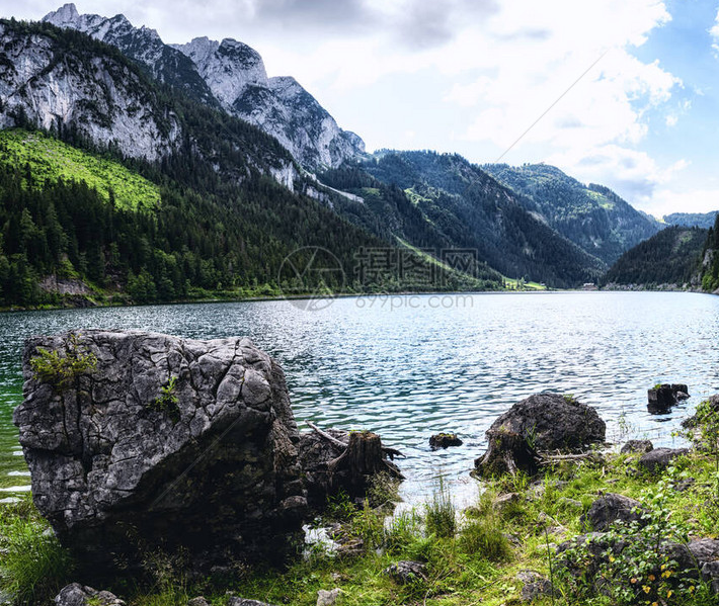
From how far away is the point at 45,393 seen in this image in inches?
422

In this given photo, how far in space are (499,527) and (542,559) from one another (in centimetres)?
224

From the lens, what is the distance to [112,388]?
10958mm

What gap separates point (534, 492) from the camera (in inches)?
587

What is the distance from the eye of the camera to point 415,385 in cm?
3431

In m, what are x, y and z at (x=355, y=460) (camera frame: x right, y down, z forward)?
(-0.09, 5.19, 15.98)

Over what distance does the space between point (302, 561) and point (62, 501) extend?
5399mm

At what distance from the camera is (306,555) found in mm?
12004

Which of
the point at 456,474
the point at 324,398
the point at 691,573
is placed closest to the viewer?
the point at 691,573

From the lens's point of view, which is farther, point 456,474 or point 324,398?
point 324,398

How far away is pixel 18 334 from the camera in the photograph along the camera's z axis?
66171 millimetres

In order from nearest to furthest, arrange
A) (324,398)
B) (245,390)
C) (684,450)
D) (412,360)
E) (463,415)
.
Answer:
1. (245,390)
2. (684,450)
3. (463,415)
4. (324,398)
5. (412,360)

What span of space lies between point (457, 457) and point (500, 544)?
29.1 ft

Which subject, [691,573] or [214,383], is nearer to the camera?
[691,573]

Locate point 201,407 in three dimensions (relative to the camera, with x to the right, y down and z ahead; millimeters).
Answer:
(-3434, 2268, 10679)

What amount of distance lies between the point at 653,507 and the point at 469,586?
13.8ft

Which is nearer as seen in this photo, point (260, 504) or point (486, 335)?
point (260, 504)

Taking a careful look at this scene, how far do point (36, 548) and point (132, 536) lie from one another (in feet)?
8.17

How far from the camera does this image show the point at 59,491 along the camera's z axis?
33.9ft

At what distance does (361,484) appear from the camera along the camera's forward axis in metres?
15.9

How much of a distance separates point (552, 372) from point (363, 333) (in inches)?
1417

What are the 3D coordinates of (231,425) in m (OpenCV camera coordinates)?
(-2.78, 2.67, 10.70)

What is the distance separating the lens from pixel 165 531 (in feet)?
35.6
